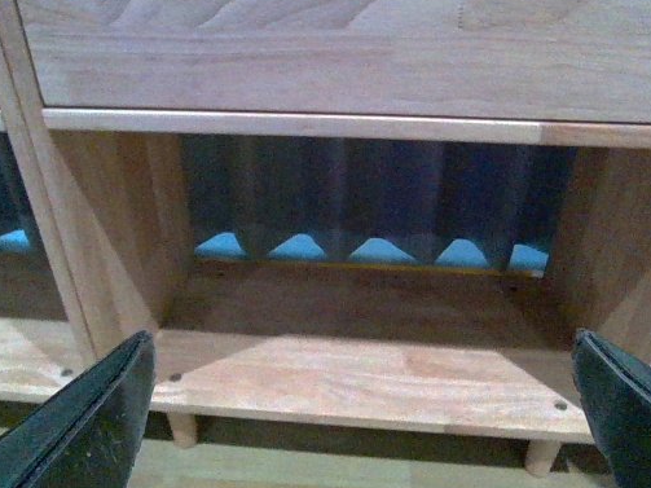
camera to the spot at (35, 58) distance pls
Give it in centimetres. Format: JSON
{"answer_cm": 38.7}

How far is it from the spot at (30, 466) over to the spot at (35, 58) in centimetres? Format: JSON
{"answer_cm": 40.9}

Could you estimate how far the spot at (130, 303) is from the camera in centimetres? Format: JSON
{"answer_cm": 61.3}

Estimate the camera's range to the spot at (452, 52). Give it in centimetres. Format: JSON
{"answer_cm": 36.0}

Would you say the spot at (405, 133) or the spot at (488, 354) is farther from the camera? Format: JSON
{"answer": "spot at (488, 354)"}

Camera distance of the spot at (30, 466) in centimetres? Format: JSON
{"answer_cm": 6.5}

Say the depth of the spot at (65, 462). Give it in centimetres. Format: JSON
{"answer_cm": 7.1}

